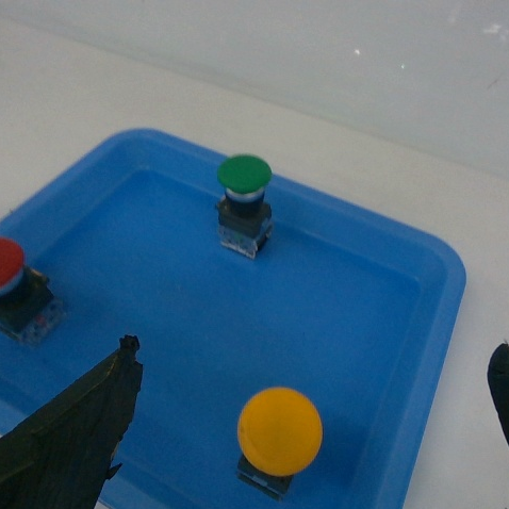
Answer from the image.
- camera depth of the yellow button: 18.8 centimetres.
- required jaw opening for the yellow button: 3.8 centimetres.
